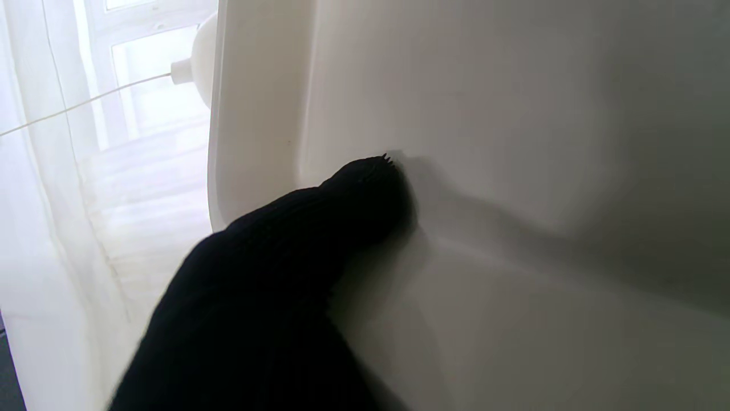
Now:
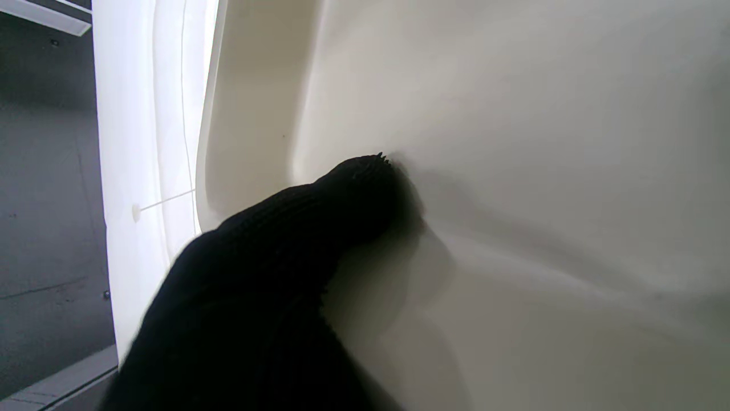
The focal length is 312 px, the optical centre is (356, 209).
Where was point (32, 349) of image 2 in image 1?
out of view
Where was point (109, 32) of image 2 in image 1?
out of view
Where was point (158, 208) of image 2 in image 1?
[24, 131]
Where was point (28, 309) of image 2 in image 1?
out of view
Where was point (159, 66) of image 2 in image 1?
out of view
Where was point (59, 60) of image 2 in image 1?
out of view
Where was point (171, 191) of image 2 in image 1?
[39, 111]
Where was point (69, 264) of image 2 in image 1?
out of view
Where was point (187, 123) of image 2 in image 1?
[51, 24]
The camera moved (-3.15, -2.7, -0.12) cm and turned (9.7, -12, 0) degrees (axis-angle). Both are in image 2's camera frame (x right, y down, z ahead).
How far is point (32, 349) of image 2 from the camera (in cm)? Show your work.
Match in image 1: out of view, so can't triangulate
Depth by eye ≈ 200.2 cm
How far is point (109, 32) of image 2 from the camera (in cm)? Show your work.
Match in image 1: out of view, so can't triangulate
Depth by eye ≈ 70.3 cm
